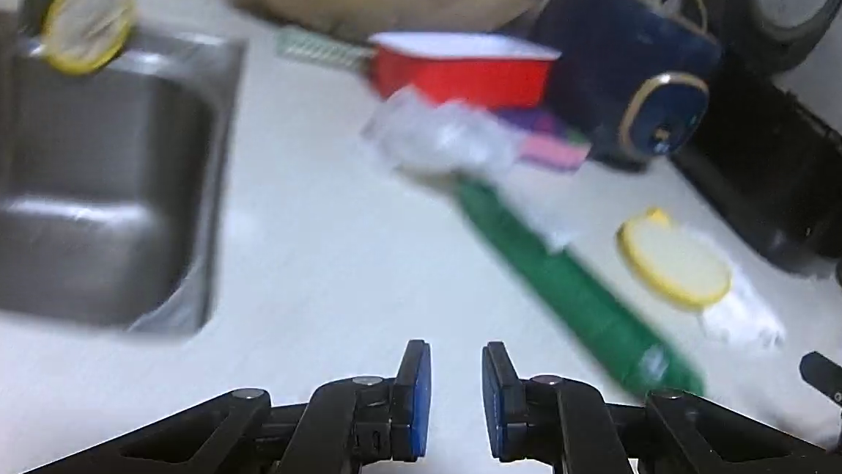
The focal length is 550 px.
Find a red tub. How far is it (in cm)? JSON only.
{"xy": [462, 69], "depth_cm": 47.0}
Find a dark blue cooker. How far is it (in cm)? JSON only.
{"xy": [634, 69], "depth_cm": 51.4}
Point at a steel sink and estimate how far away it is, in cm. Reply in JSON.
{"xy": [34, 149], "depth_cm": 46.0}
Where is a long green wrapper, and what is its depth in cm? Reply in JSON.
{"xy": [567, 286], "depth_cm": 35.2}
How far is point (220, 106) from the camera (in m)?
0.45
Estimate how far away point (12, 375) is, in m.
0.18
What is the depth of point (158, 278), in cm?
49.9
